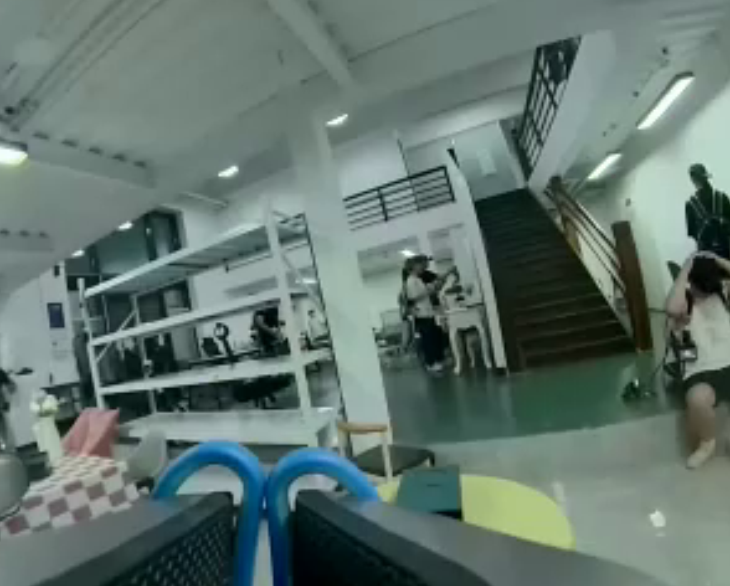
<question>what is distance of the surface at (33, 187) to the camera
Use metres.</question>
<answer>Depth: 2.26 m.</answer>
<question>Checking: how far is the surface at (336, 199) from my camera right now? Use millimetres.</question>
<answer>The surface at (336, 199) sits about 2435 mm away.</answer>
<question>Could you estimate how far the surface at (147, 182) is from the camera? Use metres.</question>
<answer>The surface at (147, 182) sits about 2.69 m away.</answer>
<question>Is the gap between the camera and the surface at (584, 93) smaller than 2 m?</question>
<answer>No.</answer>
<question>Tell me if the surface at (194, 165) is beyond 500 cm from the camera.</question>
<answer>No.</answer>
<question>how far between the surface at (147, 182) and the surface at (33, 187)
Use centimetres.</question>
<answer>Approximately 101 cm.</answer>
